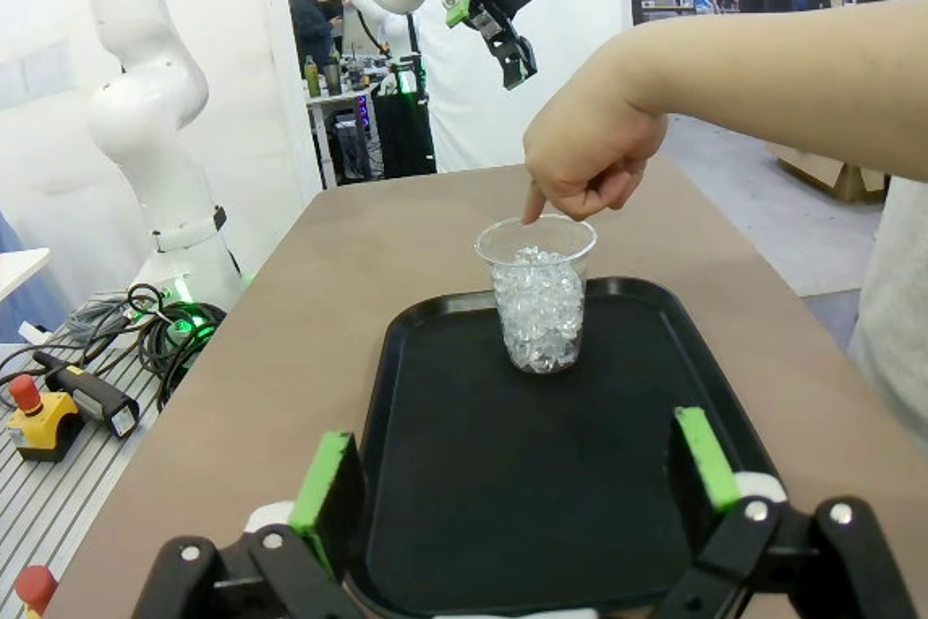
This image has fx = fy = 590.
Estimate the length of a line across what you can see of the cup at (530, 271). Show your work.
Actual size ≈ 11.3 cm
Endpoints: (516, 365), (539, 218)
Size in the image = √((539 - 516)² + (365 - 218)²) = 149 px
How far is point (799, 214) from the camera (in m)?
2.70
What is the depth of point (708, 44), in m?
0.26
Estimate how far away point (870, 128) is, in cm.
21.3
